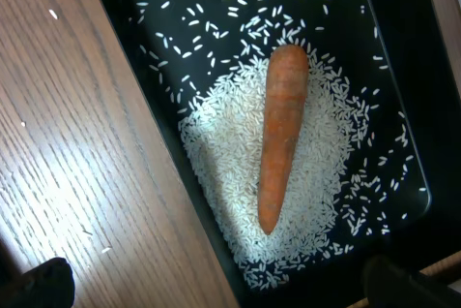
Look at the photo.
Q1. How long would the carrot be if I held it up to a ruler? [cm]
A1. 12.0

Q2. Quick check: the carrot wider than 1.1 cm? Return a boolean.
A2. True

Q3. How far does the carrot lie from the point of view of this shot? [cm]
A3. 20.0

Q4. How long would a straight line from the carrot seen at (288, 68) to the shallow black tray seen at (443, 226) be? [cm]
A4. 17.5

